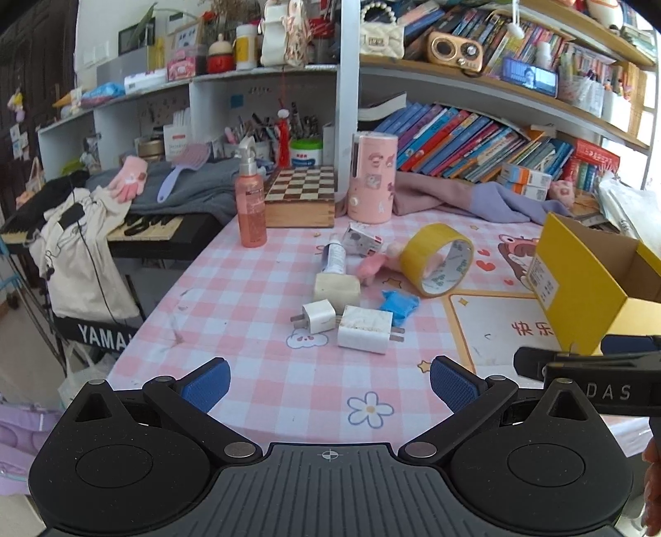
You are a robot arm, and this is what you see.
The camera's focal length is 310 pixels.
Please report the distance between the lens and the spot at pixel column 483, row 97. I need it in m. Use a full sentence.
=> From the viewpoint of this photo, the spot at pixel column 483, row 97 is 0.704 meters away.
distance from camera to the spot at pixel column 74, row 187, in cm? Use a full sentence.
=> The spot at pixel column 74, row 187 lies at roughly 53.1 centimeters from the camera.
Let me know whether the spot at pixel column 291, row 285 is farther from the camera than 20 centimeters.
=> Yep.
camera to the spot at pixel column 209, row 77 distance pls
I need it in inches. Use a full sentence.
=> Along the camera's viewing axis, the spot at pixel column 209, row 77 is 24.0 inches out.
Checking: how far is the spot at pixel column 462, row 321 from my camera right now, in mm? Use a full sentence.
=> From the lens, the spot at pixel column 462, row 321 is about 341 millimeters away.
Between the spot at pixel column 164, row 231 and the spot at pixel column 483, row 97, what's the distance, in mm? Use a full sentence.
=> distance from the spot at pixel column 164, row 231 to the spot at pixel column 483, row 97 is roughly 900 millimeters
